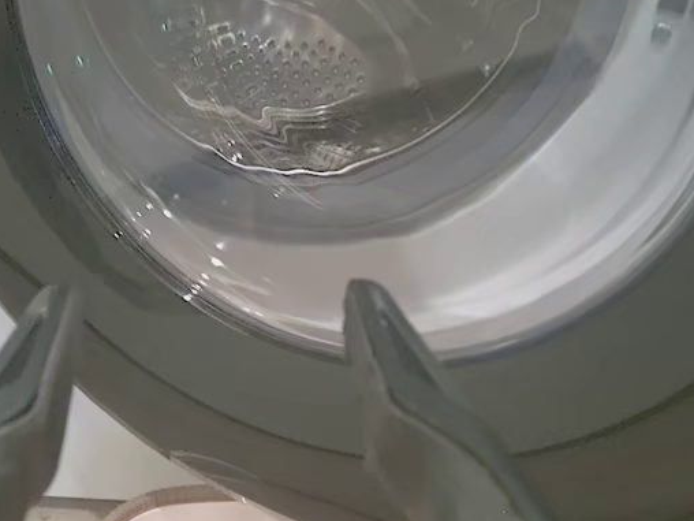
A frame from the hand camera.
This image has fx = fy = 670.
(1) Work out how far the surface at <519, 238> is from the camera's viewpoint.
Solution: approximately 464 mm
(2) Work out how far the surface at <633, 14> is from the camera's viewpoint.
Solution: approximately 378 mm
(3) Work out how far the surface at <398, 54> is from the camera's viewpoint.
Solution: approximately 384 mm
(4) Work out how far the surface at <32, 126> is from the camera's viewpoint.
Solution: approximately 358 mm
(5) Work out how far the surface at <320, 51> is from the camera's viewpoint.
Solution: approximately 381 mm
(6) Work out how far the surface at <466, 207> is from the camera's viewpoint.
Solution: approximately 450 mm
